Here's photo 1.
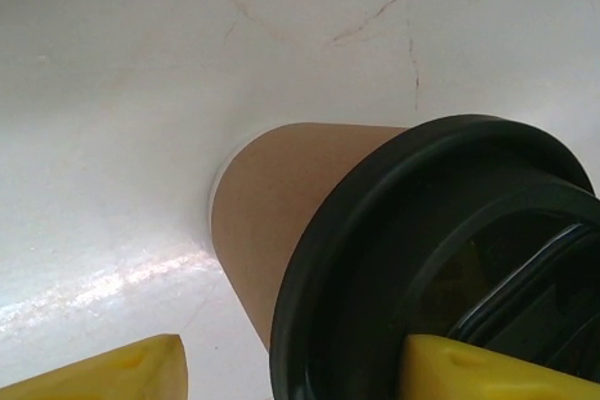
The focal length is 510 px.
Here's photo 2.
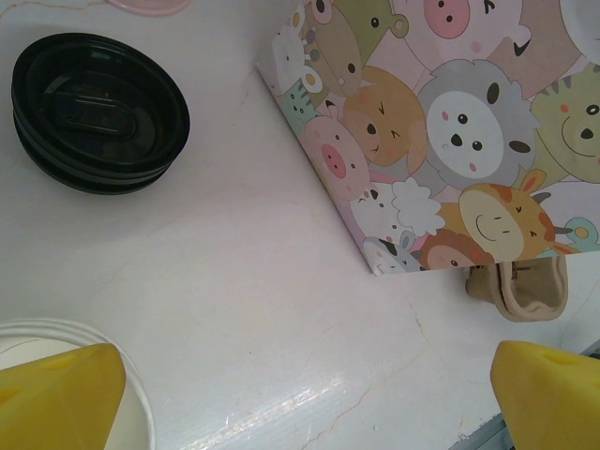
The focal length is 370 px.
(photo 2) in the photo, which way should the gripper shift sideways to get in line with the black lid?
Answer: Left
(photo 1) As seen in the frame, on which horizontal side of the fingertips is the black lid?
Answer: Right
